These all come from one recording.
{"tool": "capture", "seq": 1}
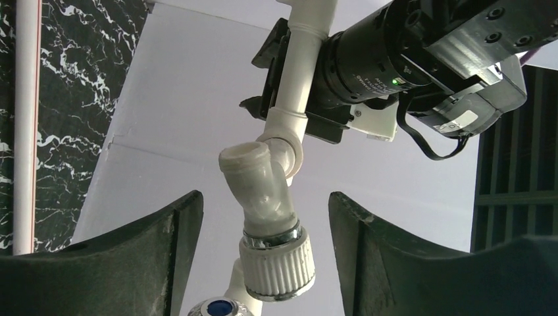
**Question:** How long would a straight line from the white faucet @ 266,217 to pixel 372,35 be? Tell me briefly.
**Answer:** Around 0.13 meters, point to point.

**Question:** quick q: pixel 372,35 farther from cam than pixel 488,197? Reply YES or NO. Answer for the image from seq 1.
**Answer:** NO

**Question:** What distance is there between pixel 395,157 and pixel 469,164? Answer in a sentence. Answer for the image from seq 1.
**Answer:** The distance is about 0.23 meters.

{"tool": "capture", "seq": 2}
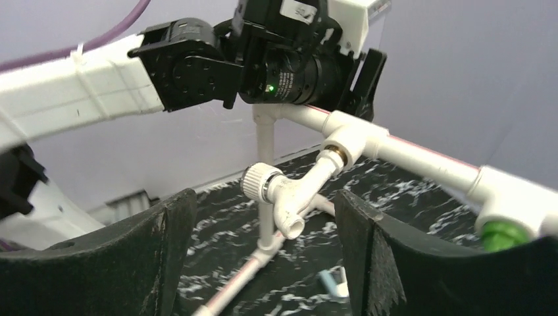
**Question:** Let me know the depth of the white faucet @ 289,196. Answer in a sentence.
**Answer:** That's 0.24 meters.

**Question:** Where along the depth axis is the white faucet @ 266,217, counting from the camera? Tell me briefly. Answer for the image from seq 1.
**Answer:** Depth: 0.13 meters.

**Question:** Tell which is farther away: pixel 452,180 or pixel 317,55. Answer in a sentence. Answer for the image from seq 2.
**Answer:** I'd go with pixel 317,55.

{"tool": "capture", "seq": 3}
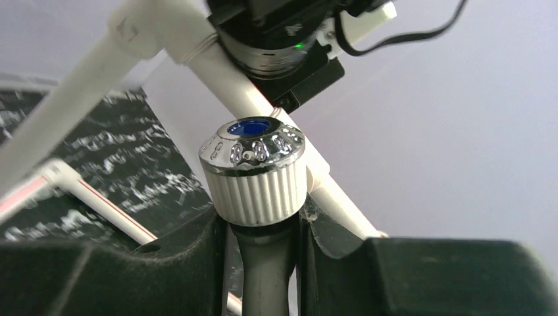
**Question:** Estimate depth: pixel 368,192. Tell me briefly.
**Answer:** Close to 0.68 meters.

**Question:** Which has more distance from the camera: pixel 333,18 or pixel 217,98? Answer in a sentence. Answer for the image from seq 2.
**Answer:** The more distant is pixel 333,18.

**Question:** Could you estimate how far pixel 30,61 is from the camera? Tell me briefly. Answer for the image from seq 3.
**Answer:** Roughly 0.54 meters.

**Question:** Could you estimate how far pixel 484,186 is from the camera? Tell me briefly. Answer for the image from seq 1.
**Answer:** Around 2.23 meters.

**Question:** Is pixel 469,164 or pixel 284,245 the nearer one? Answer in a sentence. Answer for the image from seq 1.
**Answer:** Pixel 284,245 is closer.

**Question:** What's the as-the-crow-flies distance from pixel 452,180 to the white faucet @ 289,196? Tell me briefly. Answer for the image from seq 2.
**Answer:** Around 0.15 meters.

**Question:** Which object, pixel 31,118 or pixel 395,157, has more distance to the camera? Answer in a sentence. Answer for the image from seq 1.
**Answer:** My answer is pixel 395,157.

